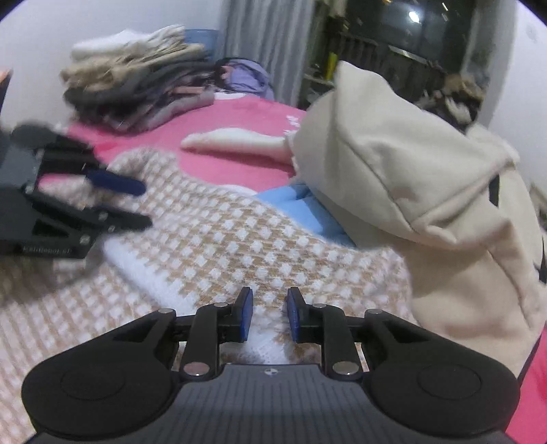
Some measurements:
- Seen from the camera, which is farther off, the point at <355, 133> or the point at <137, 385>? Tell me briefly.
- The point at <355, 133> is further away.
- Give an estimate of the distance between the point at <355, 133> and the point at <256, 258>. Roughly is fine. Tell me briefly.
- Around 112 millimetres, point to point.
- What is the depth value of the point at <256, 258>? Roughly is fine. Tell me briefly.
- 156 millimetres or so.
- Need depth of the point at <326, 141> from the camera. Roughly is fine. Tell me briefly.
- It's 194 millimetres away.
- Could you estimate how far the point at <240, 130> is from the camera? Roughly is fine. Tell me briefly.
- The camera is 328 millimetres from the point at <240, 130>.
- Quick one: depth of the point at <435, 136>? Roughly is fine. Tell me briefly.
- Roughly 159 millimetres from the viewpoint.
- Let me know the depth of the point at <370, 82>. Roughly is fine. Tell me briefly.
- Depth: 187 millimetres.
